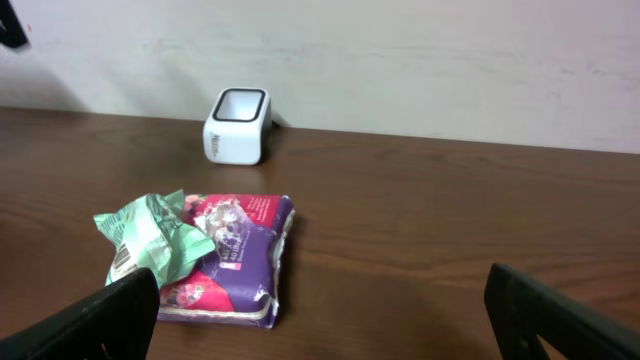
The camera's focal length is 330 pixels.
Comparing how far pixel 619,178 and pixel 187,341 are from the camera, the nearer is pixel 187,341.
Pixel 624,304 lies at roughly 281 millimetres from the camera.
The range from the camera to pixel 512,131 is 552 millimetres.
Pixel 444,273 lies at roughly 313 millimetres from the camera.
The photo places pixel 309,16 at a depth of 522 millimetres.
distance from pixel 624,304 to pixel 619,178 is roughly 268 millimetres
